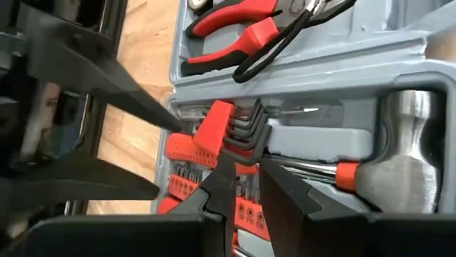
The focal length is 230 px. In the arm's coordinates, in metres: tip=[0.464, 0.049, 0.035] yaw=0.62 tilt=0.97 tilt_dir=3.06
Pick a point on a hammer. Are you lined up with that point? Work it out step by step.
Hammer: at (406, 171)
Where the gripper would land if lowered vertically: (277, 169)
Gap right in the picture ≈ 0.055 m
Gap up in the picture ≈ -0.001 m
Picture right, in the arm's axes = (cos(yaw), sin(yaw)) = (cos(0.62), sin(0.62)) = (0.814, 0.581)
Picture up, in the arm's axes = (-sin(yaw), cos(yaw)) = (-0.581, 0.814)
Move = gap right * picture right + gap up * picture up = 0.055 * (0.814, 0.581) + (-0.001) * (-0.581, 0.814) = (0.045, 0.031) m
New position = tip + move = (0.464, 0.049) + (0.045, 0.031) = (0.509, 0.080) m
Length of the move = sqrt(0.045^2 + 0.031^2) = 0.055 m
Lined up (within 0.02 m)? 0.055 >= 0.02, so no
